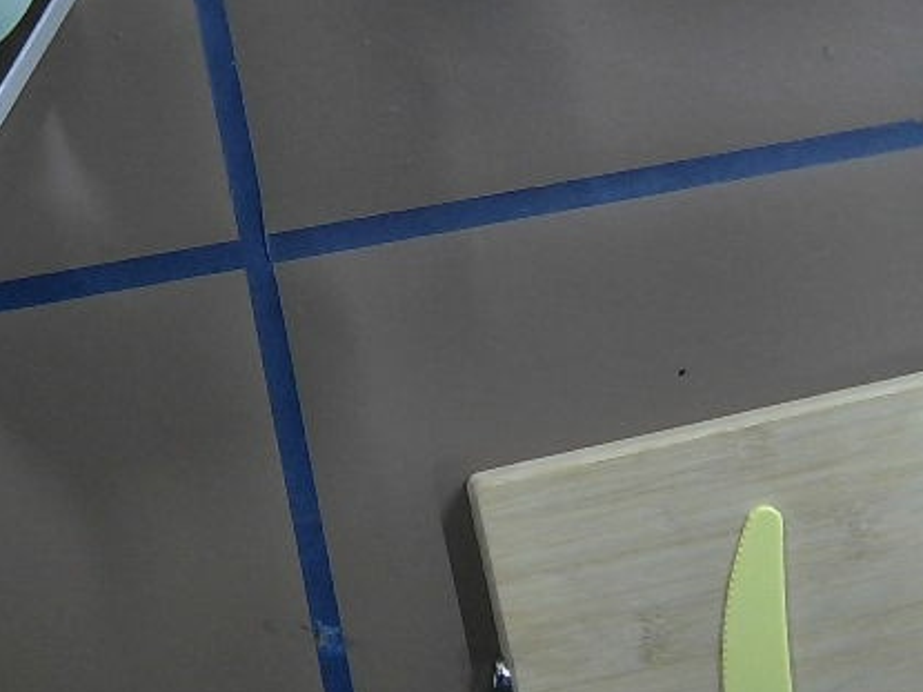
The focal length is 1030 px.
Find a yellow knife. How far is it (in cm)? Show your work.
Position in the image: (757, 686)
Endpoints: (724, 682), (791, 675)
Size in pixels = sqrt((791 - 724)^2 + (682 - 675)^2) = 67 px
Physical size ≈ 2.2 cm
Depth = focal length * physical size / size in pixels = 1030 * 2.2 / 67 = 33.8 cm
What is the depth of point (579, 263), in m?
0.351
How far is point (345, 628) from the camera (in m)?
0.349
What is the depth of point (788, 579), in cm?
34.3
